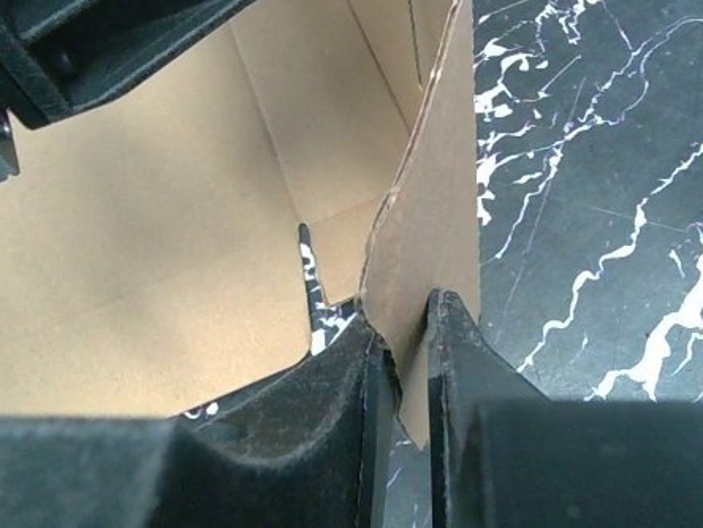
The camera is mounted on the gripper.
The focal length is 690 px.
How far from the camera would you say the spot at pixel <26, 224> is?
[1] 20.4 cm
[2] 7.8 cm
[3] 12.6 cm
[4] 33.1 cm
4

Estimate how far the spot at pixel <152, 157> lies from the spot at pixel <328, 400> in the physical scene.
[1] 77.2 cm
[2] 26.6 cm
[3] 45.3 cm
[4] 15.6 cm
2

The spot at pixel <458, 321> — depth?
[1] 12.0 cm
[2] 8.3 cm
1

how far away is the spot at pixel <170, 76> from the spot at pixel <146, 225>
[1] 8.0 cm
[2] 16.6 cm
1

